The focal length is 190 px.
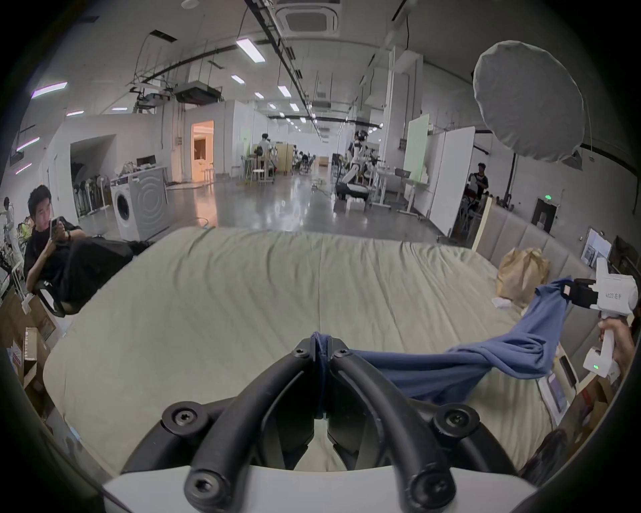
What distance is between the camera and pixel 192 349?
37.8 centimetres

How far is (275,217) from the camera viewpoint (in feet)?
9.221

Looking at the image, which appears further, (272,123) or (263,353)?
(272,123)

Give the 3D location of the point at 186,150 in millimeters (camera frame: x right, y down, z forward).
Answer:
(-4807, -3834, 5026)

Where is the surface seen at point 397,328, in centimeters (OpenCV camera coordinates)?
(23.1, 21.5, 52.1)

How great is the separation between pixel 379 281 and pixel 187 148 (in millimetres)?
7724

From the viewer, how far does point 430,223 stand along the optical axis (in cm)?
328.5

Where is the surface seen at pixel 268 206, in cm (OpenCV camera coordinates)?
(-94.6, -93.8, 332.7)

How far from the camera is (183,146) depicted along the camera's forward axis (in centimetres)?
493.0

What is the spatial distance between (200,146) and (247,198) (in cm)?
416.5

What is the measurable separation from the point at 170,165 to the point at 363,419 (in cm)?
775.2

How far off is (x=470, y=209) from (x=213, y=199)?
17.628 feet

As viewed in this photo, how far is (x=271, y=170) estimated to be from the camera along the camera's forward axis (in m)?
5.798

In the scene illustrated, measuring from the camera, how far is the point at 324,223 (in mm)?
2711

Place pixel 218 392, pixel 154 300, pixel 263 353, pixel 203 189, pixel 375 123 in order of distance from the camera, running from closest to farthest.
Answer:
pixel 218 392 → pixel 263 353 → pixel 154 300 → pixel 203 189 → pixel 375 123

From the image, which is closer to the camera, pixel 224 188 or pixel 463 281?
pixel 463 281

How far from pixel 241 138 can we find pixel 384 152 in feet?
15.804

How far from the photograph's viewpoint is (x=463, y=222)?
3.187m

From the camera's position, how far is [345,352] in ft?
0.288

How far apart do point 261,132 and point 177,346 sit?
7.515 meters

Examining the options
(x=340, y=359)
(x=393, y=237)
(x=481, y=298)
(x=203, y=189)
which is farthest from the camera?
(x=203, y=189)

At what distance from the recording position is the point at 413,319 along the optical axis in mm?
550
